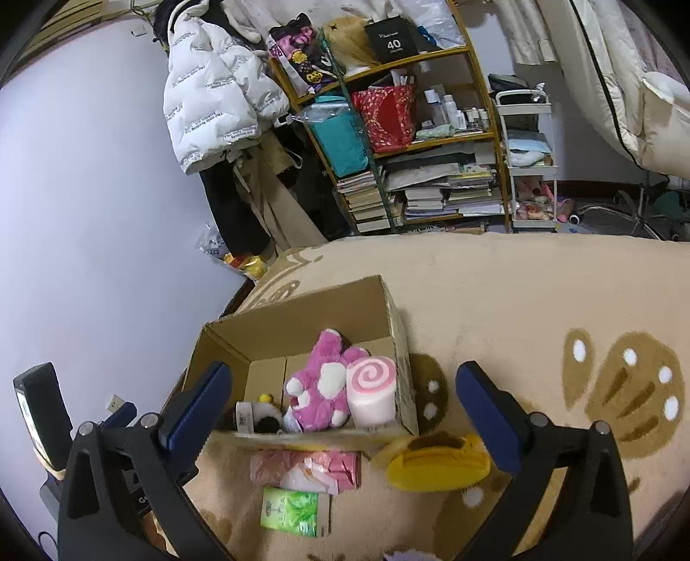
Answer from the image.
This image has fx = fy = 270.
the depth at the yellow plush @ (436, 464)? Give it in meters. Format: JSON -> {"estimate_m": 0.154}
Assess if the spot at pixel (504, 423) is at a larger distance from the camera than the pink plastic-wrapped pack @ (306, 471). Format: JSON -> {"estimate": false}
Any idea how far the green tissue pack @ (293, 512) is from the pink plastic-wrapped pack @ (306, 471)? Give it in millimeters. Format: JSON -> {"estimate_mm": 51}
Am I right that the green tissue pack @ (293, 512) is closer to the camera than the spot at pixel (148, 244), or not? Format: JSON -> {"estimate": true}
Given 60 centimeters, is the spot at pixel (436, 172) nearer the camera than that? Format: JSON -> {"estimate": false}
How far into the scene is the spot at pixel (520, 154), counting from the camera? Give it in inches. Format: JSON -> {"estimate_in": 27.2}
